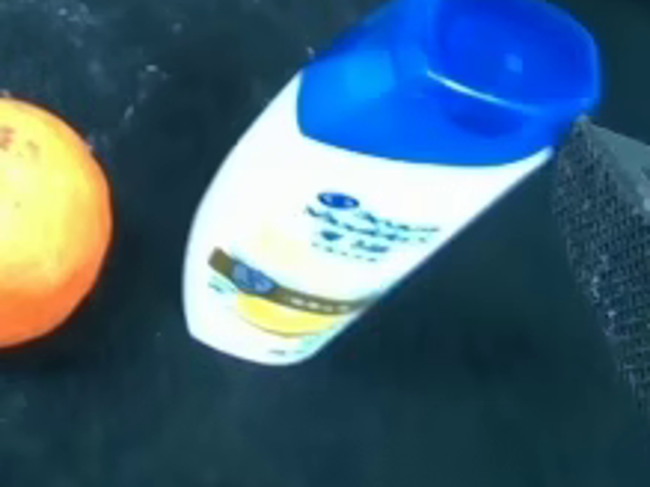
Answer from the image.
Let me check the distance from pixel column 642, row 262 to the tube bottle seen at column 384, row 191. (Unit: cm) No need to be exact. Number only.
11

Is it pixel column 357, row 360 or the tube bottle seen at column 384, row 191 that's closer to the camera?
tube bottle seen at column 384, row 191

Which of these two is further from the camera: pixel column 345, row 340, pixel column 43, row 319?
pixel column 345, row 340

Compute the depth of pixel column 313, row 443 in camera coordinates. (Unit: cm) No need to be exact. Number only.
33

